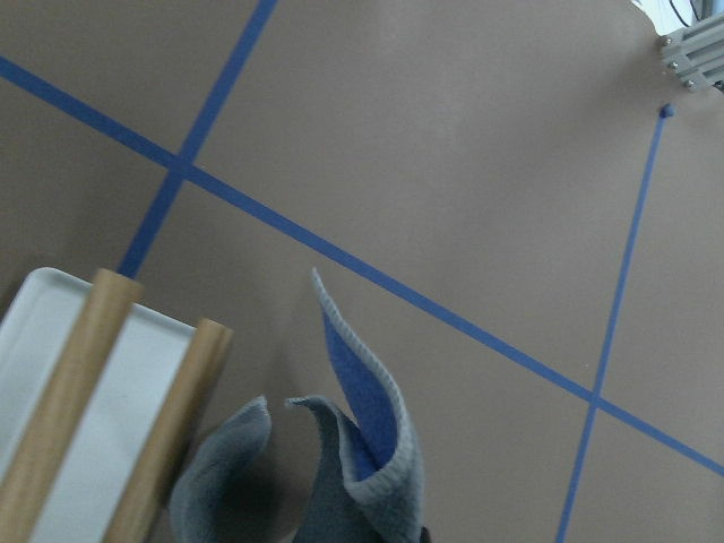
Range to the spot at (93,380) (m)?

0.225 m

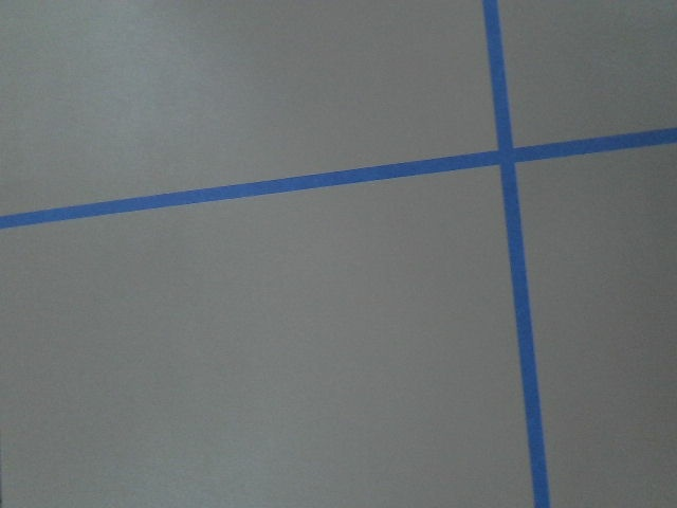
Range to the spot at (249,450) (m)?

0.357 m

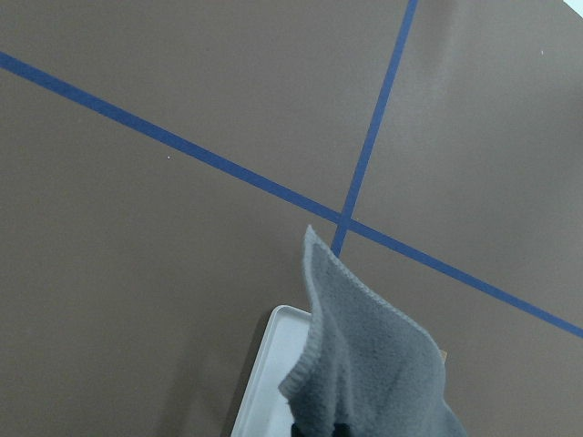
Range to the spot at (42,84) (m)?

0.289 m

